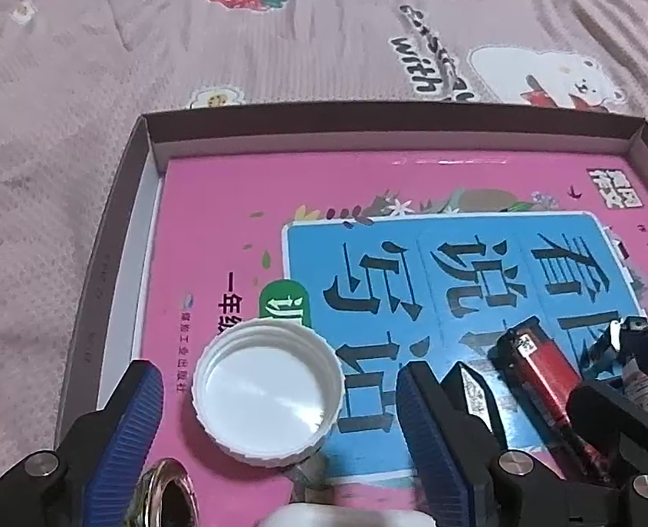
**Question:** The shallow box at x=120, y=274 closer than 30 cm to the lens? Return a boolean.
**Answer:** True

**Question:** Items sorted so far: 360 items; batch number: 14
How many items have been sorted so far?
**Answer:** 360 items have been sorted so far.

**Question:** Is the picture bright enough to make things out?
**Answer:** Yes, the lighting is fairly even and most things are clear, though the image is a little soft.

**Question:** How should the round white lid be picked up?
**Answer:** Grip it gently by its ridged rim from opposite sides so that it doesn't slip or tip.

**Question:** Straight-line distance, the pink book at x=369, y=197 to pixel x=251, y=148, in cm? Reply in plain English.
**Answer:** Approximately 6.6 cm.

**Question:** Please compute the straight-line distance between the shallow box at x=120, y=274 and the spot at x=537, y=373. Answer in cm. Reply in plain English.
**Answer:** Somewhere around 16.8 cm.

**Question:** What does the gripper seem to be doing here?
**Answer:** It seems to be lining up its open jaws to pick up an item from the box.

